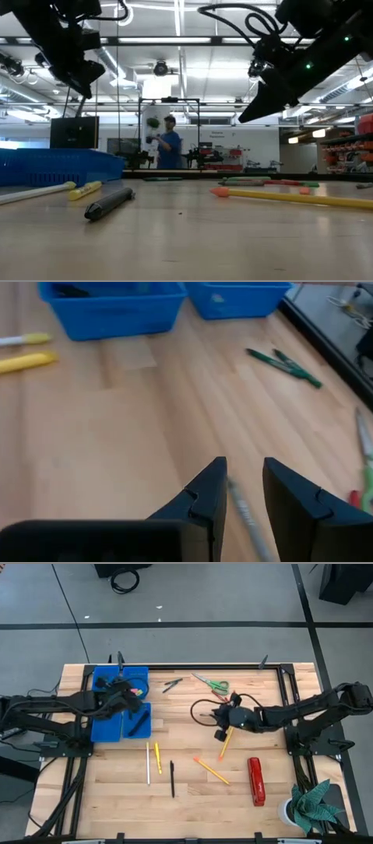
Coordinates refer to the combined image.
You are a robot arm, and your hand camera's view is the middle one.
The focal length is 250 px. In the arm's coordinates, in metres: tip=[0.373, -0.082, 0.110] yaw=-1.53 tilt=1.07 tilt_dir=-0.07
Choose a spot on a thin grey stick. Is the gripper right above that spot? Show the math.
Thin grey stick: pixel (244, 514)
Going straight down, the gripper lands at: (207, 541)
Gap right in the picture ≈ 0.030 m
Gap up in the picture ≈ 0.023 m
Picture right, in the arm's axes = (cos(yaw), sin(yaw)) = (cos(-1.53), sin(-1.53)) = (0.041, -0.999)
Picture up, in the arm's axes = (-sin(yaw), cos(yaw)) = (0.999, 0.041)
Move = gap right * picture right + gap up * picture up = 0.030 * (0.041, -0.999) + 0.023 * (0.999, 0.041) = (0.024, -0.029) m
Target = tip + move = (0.373, -0.082) + (0.024, -0.029) = (0.397, -0.111) m
Distance to move = sqrt(0.024^2 + (-0.029)^2) = 0.038 m
Lined up (within 0.02 m)? 0.038 >= 0.02, so no
